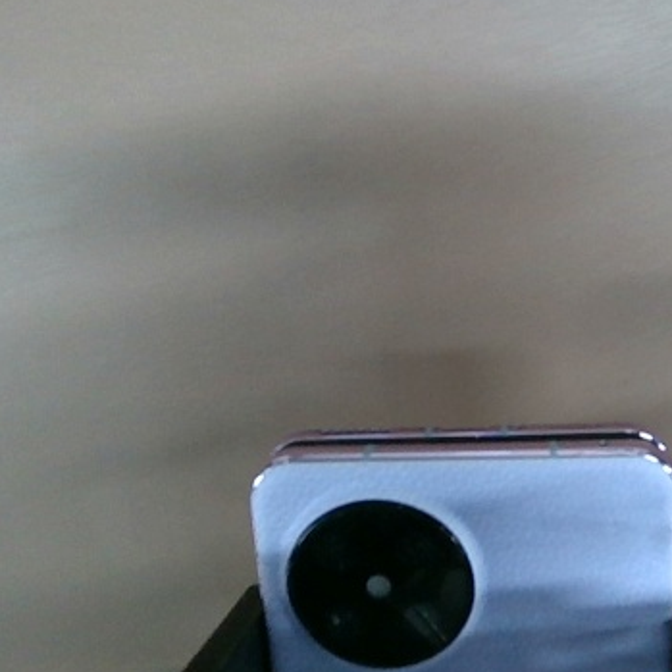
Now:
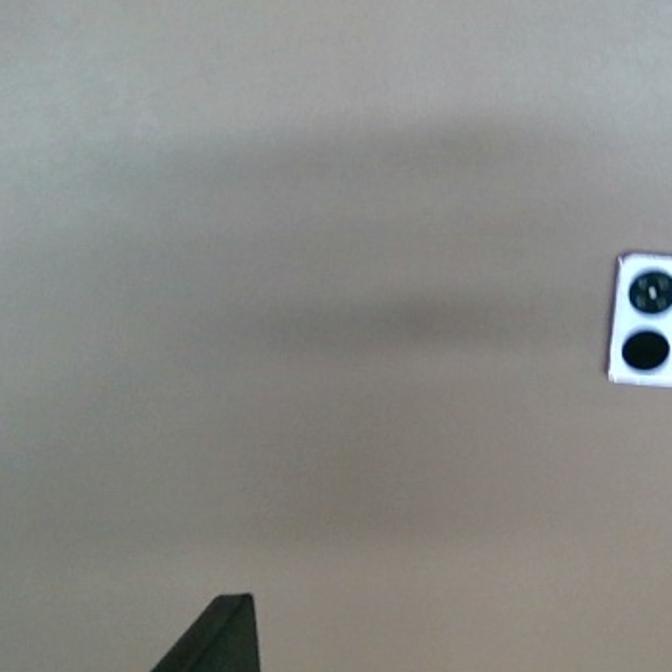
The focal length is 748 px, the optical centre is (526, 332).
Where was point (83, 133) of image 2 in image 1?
out of view
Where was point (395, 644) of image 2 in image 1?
out of view
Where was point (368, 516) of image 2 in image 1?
out of view
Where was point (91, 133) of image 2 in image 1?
out of view
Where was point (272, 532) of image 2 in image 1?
out of view
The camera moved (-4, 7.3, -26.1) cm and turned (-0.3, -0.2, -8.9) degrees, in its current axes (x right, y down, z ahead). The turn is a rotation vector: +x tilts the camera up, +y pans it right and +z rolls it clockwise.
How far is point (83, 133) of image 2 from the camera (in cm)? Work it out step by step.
Same point in image 1: out of view, so can't triangulate
Estimated depth ≈ 49.1 cm
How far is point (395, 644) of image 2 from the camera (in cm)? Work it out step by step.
Same point in image 1: out of view, so can't triangulate
Estimated depth ≈ 59.6 cm
